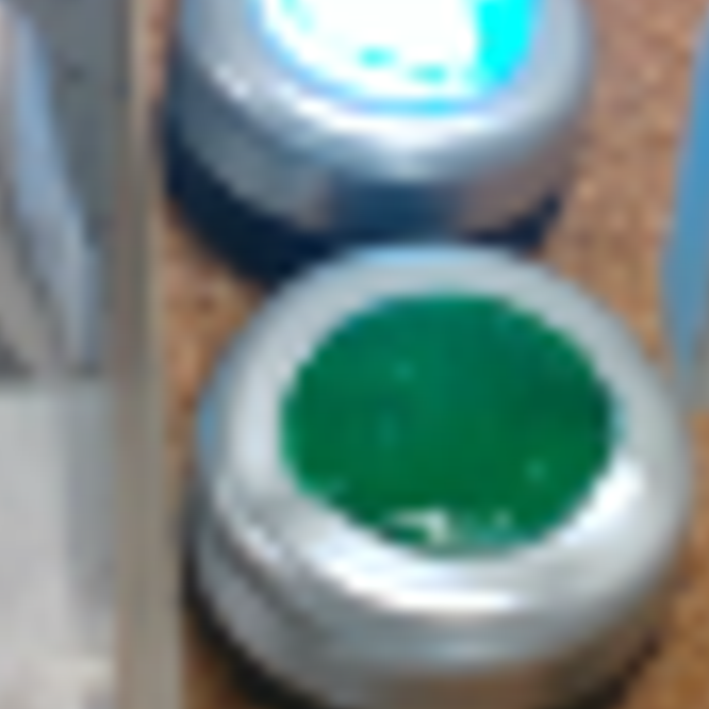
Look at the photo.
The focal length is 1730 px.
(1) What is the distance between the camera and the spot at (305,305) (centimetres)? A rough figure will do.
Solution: 24 centimetres
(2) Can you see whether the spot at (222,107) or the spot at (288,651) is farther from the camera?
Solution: the spot at (222,107)
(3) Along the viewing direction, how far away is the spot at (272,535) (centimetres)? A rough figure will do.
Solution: 22 centimetres
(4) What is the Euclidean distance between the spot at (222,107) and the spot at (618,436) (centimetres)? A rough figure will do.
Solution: 8 centimetres
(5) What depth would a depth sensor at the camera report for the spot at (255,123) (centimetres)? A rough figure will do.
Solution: 26 centimetres
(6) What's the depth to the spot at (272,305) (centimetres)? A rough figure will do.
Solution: 24 centimetres
